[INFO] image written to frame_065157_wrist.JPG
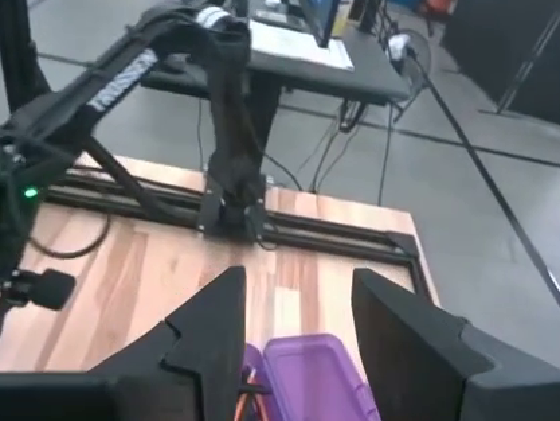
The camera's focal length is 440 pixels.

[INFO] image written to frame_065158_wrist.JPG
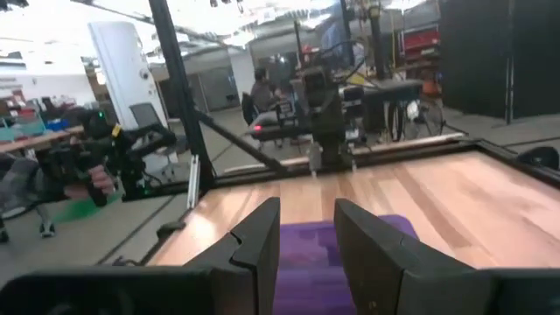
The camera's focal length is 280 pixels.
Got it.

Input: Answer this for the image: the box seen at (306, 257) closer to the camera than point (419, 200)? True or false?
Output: true
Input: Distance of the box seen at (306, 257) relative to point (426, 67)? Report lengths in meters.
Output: 5.29 m
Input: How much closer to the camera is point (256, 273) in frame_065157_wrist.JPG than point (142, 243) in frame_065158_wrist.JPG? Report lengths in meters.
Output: 1.62 m
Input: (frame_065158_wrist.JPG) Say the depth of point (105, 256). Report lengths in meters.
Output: 2.33 m
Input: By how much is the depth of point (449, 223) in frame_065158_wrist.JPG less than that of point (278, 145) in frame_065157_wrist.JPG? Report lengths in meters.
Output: 2.41 m
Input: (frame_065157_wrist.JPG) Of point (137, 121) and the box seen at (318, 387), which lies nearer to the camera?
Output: the box seen at (318, 387)
